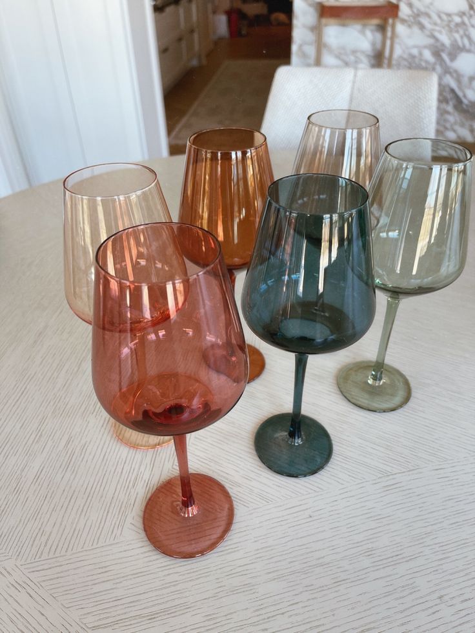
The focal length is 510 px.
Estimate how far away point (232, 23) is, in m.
4.785
